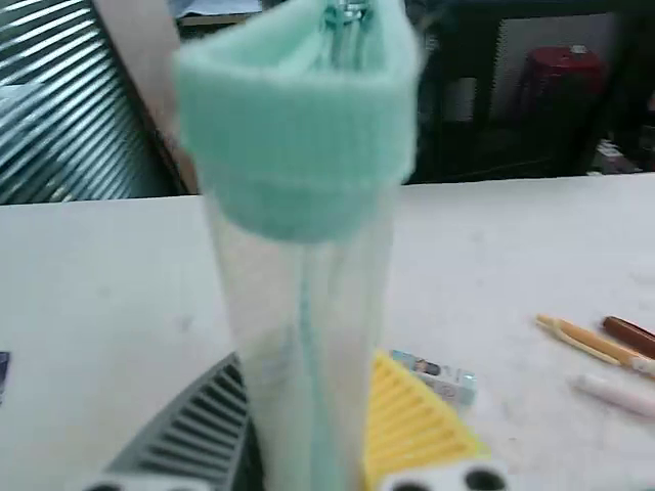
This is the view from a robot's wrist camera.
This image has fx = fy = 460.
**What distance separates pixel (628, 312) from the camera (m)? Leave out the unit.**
0.352

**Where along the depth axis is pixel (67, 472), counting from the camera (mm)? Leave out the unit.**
280

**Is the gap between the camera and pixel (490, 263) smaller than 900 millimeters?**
Yes.

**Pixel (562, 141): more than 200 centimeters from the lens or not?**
No.

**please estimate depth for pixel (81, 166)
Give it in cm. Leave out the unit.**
88.6

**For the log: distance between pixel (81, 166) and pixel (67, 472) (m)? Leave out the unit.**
0.741

